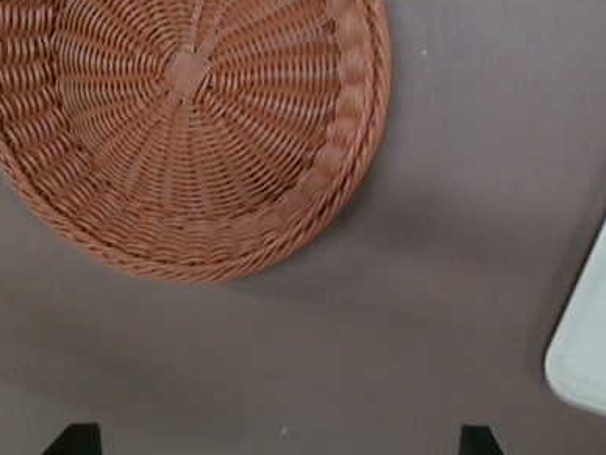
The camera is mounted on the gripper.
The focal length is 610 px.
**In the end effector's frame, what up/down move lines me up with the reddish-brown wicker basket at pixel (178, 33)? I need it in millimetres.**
152 millimetres up.

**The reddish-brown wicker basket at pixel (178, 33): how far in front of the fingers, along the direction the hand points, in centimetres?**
Roughly 30.2 centimetres.

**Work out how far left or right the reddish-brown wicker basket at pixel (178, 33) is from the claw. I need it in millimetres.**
96 millimetres left.

